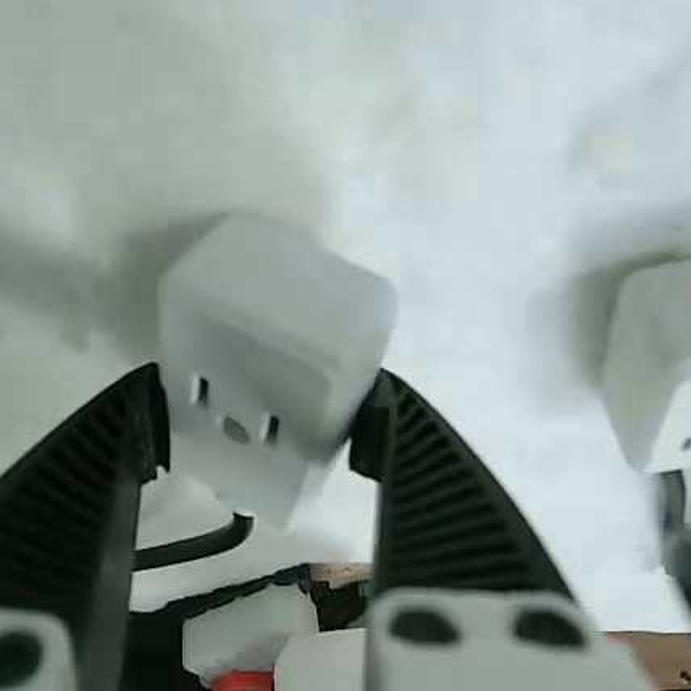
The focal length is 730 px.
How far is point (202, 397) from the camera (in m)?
0.128
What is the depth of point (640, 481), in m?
0.199
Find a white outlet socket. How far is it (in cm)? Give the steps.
Position in the image: (275, 339)
Endpoints: (157, 314), (355, 413)
Size in the image = sqrt((355 - 157)^2 + (413 - 314)^2) = 221 px
Physical size ≈ 3.6 cm
Depth = focal length * physical size / size in the image = 730 * 3.6 / 221 = 11.9 cm
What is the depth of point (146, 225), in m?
0.117
